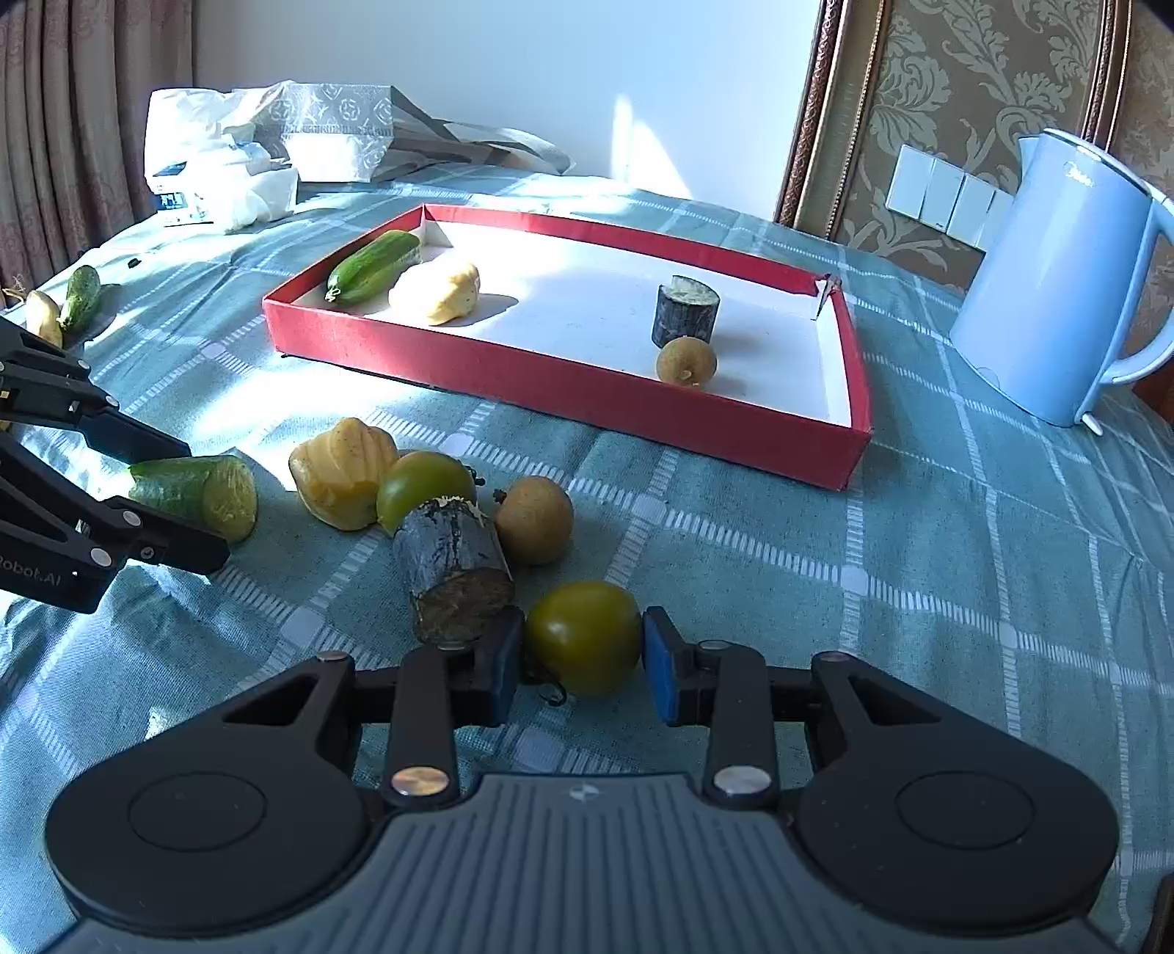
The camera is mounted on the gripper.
Q1. Pushing the cucumber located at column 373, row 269 from its right side in the image, would it travel toward the middle or the edge of the photo?
A1. The edge

Q2. If the image were spun half a turn in its own plane, would the green tomato located at column 585, row 627 lie to the left or right of the cucumber?
A2. Left

Q3. After turning the picture upside down, would the brown round fruit located at column 536, row 514 end up nearer the top edge than the cucumber?
A3. Yes

Q4. Should the photographer's focus distance for the cucumber be set farther or nearer compared with that for the green tomato located at column 585, row 627?
A4. Farther

